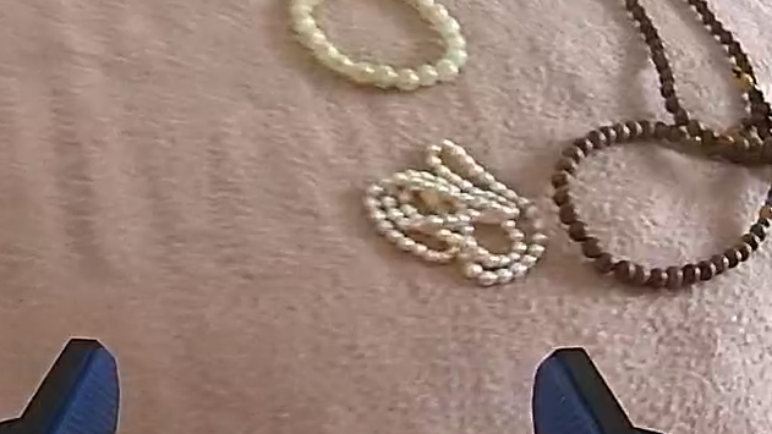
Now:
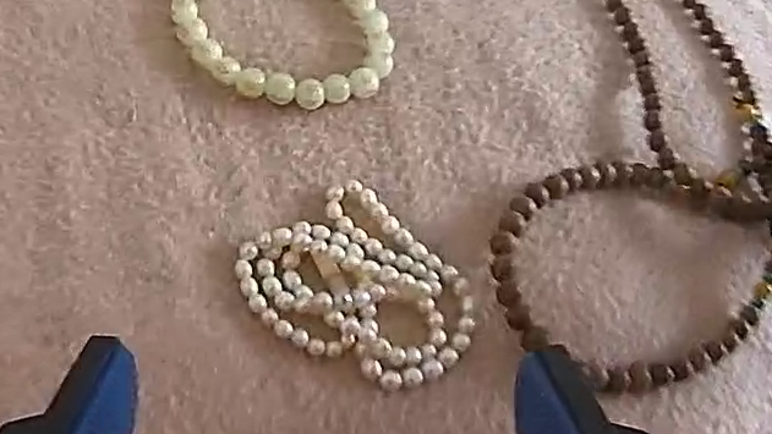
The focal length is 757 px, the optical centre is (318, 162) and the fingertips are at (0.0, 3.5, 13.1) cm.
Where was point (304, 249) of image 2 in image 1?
[414, 188]
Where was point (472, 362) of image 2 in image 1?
[546, 266]
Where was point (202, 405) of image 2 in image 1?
[351, 299]
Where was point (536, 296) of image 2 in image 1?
[589, 218]
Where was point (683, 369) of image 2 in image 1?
[708, 271]
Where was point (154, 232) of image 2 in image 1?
[302, 181]
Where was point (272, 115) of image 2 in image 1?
[378, 96]
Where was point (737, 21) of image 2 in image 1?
[734, 13]
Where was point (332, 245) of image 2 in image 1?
[435, 183]
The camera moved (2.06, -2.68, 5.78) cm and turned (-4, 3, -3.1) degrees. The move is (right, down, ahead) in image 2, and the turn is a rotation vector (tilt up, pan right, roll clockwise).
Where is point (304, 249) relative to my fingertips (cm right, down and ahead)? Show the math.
Match in image 1: (414, 188)
Lens distortion: small
Corrected for the turn = (414, 188) rotated by (4, -3, 3.1) degrees = (374, 139)
Disparity in y = 139 - 249 = -110 px
Pixels from centre = 139 - 162 = -23 px
Depth = (focal length * move down - pixels from centre * move ahead) / disparity = (757 * (-2.68) - (-23) * 5.78) / (-110) = (-2028.76 - (-132.94)) / (-110) = -1895.82 / (-110) = 17.2 cm
Right of the camera = (x - centre x) * depth / focal length = (304 - 318) * 17.2 / 757 = -0.3 cm
Down from the camera = (y - centre y) * depth / focal length = (249 - 162) * 17.2 / 757 = 2.0 cm
Offset = (right, down, depth) - fingertips = (-0.3, 2.0, 17.2) - (0.0, 3.5, 13.1) = (-0.3, -1.5, 4.1) cm
Between the fingers? no
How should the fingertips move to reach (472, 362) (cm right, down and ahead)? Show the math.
Match in image 1: (546, 266)
Lens distortion: small
Corrected for the turn = (546, 266) rotated by (4, -3, 3.1) degrees = (497, 222)
Disparity in y = 222 - 362 = -140 px
Pixels from centre = 222 - 162 = 60 px
Depth = (focal length * move down - pixels from centre * move ahead) / disparity = (757 * (-2.68) - 60 * 5.78) / (-140) = (-2028.76 - 346.8) / (-140) = -2375.56 / (-140) = 17.0 cm
Right of the camera ~ 3.6 cm
Down from the camera ~ 4.7 cm
Offset = (right, down, depth) - fingertips = (3.6, 4.7, 17.0) - (0.0, 3.5, 13.1) = (3.6, 1.2, 3.9) cm
Between the fingers? no
